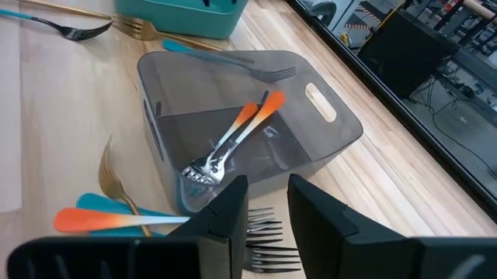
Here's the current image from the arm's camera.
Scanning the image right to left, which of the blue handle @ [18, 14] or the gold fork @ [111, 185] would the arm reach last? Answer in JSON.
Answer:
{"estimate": "the blue handle"}
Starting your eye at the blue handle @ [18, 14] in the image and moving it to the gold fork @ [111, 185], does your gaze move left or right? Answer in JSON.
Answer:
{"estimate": "right"}
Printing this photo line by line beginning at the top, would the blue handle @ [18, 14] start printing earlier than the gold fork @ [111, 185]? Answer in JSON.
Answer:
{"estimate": "yes"}
